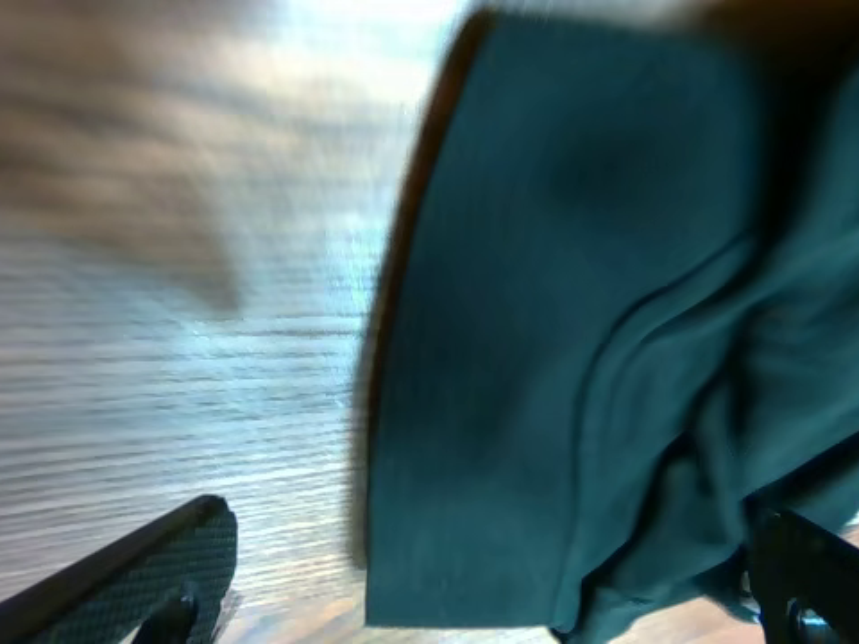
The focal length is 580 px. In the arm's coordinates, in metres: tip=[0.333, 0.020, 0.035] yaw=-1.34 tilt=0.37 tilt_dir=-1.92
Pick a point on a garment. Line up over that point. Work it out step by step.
Garment: pixel (729, 324)
Spot straight below the gripper: (432, 359)
Gap right in the picture ≈ 0.071 m
Gap up in the picture ≈ 0.000 m
Picture right, in the arm's axes = (cos(yaw), sin(yaw)) = (cos(-1.34), sin(-1.34)) = (0.229, -0.973)
Picture up, in the arm's axes = (-sin(yaw), cos(yaw)) = (0.973, 0.229)
Move = gap right × picture right + gap up × picture up = 0.071 × (0.229, -0.973) + 0.000 × (0.973, 0.229) = (0.016, -0.069) m
Target = tip + move = (0.333, 0.020) + (0.016, -0.069) = (0.349, -0.049) m
Distance to move = √(0.016² + (-0.069)²) = 0.071 m
Already lined up (within 0.02 m)? 0.071 ≥ 0.02, so no
